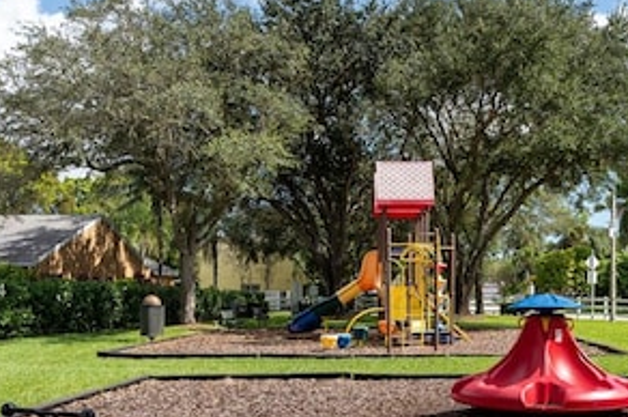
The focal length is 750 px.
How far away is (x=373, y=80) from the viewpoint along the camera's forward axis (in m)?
27.9

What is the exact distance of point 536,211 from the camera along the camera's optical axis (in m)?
43.2

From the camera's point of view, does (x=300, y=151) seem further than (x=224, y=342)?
Yes

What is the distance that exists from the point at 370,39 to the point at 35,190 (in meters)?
12.7

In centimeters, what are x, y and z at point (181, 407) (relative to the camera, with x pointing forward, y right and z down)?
(875, -151, 231)

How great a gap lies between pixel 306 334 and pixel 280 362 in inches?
287

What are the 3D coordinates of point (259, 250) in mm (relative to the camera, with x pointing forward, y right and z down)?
(42816, -2947, 2423)

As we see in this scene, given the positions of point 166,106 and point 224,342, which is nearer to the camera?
point 224,342

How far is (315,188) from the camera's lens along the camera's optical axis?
31.7 m

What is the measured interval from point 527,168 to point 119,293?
1496cm

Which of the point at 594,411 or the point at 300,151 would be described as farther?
the point at 300,151

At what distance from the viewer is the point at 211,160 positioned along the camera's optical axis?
74.5ft

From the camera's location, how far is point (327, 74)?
92.6ft

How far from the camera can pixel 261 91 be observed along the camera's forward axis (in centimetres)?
2430

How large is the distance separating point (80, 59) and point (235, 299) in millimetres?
16905

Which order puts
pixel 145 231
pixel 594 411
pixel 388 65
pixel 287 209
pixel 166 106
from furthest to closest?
1. pixel 145 231
2. pixel 287 209
3. pixel 388 65
4. pixel 166 106
5. pixel 594 411

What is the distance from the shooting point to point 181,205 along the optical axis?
2772 centimetres

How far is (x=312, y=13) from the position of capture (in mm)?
28519

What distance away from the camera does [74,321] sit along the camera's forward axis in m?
25.2

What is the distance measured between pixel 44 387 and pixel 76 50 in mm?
14088

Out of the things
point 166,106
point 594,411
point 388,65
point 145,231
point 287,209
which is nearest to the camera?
point 594,411

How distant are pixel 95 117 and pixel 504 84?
1175cm

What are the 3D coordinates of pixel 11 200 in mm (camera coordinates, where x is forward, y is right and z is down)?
(25114, -9283, -126)
